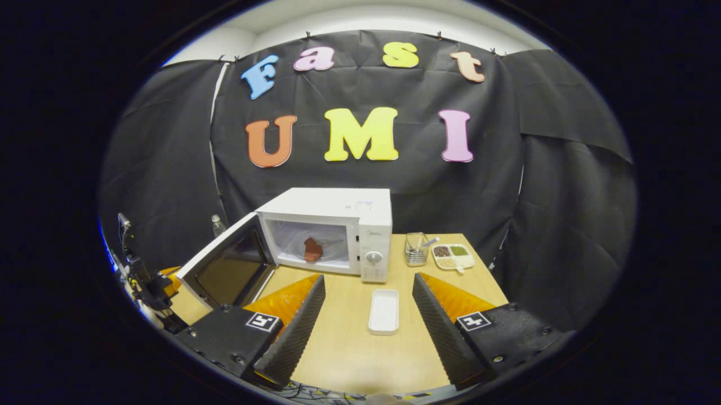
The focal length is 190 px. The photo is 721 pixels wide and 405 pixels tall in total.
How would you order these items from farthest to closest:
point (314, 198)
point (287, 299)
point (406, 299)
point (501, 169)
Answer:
point (501, 169) > point (314, 198) > point (406, 299) > point (287, 299)

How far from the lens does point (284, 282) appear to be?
529 millimetres

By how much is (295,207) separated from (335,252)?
9.97 inches

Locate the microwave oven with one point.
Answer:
[338,225]

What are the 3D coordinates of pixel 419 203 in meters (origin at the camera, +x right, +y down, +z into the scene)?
(0.284, -0.023, 0.884)

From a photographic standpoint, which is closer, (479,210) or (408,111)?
(408,111)

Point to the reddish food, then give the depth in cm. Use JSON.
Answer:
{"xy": [311, 249], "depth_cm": 64.5}

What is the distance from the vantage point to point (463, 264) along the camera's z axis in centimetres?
58.2

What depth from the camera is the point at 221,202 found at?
916 mm

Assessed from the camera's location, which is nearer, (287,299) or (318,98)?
(287,299)

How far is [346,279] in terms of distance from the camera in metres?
0.562

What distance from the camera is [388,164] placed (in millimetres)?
851

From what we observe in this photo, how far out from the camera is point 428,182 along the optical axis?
83.3cm

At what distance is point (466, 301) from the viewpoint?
0.085 metres

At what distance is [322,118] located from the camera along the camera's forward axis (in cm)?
78.6

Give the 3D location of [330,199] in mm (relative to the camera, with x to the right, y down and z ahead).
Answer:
(-112, -28, 610)

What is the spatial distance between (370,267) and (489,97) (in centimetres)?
108.5

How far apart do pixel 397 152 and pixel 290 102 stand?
65.0cm

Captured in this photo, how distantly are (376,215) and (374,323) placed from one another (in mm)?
338
